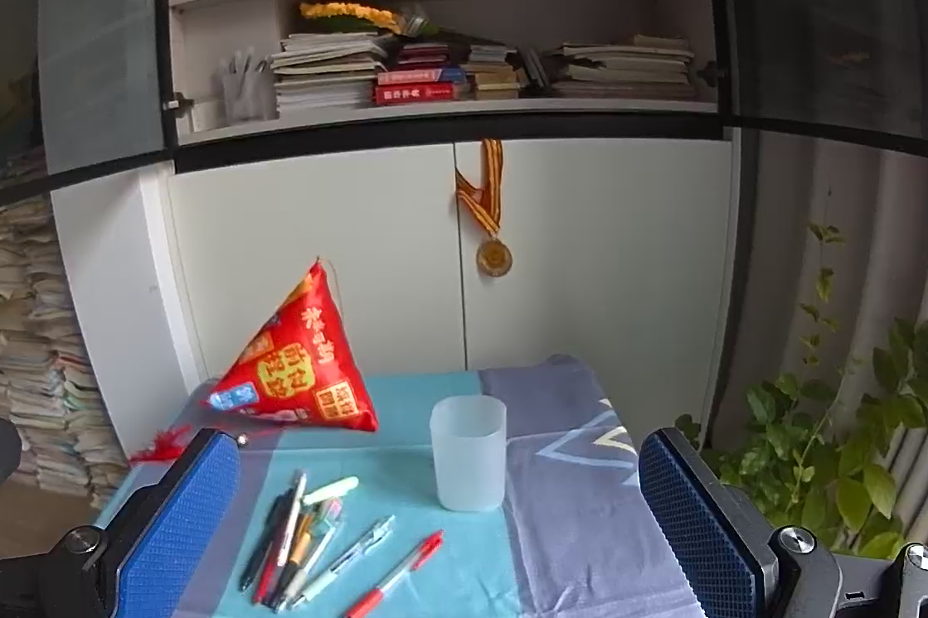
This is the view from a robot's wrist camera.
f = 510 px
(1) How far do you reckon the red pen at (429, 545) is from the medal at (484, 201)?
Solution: About 57.2 centimeters
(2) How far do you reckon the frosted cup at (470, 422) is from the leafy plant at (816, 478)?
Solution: About 48.7 centimeters
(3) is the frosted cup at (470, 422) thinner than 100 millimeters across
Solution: Yes
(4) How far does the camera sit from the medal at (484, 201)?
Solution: About 84.0 centimeters
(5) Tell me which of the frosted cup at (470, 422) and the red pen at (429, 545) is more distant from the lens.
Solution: The frosted cup
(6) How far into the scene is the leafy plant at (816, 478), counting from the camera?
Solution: About 51.0 centimeters
